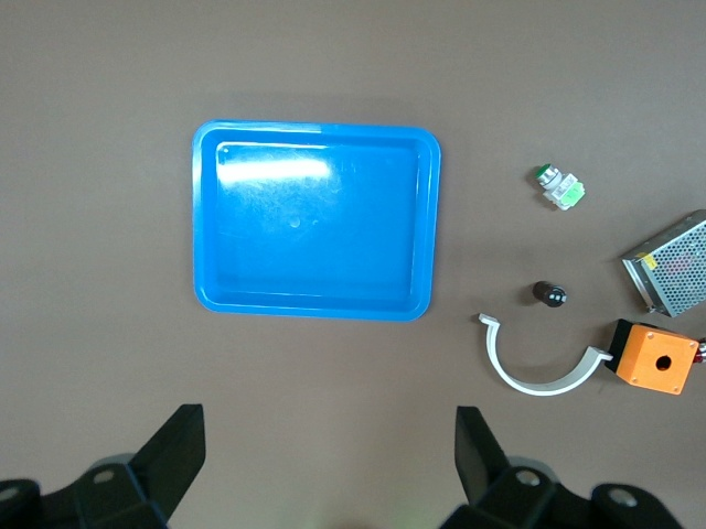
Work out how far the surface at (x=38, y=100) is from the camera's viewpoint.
593 millimeters
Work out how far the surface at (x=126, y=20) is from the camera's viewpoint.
574 millimeters
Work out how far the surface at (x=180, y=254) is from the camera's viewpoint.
626 millimeters
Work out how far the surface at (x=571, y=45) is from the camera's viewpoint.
568 millimeters
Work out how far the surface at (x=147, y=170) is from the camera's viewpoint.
607 millimeters
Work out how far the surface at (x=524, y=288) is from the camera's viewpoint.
625 millimeters
